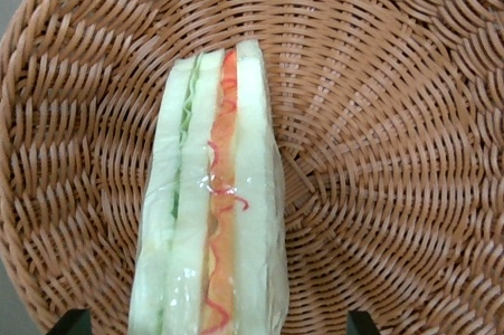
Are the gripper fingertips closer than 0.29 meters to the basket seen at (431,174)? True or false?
true

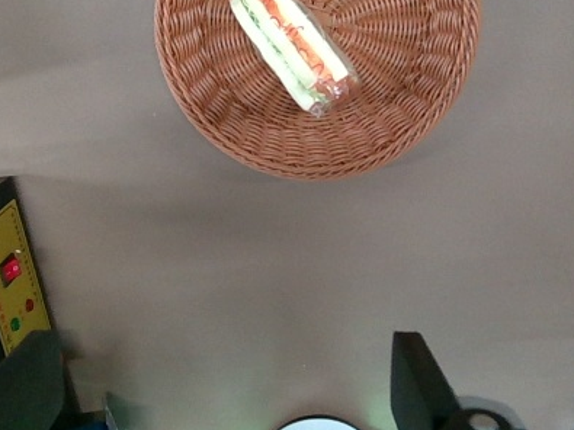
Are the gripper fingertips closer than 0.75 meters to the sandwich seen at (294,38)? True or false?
true

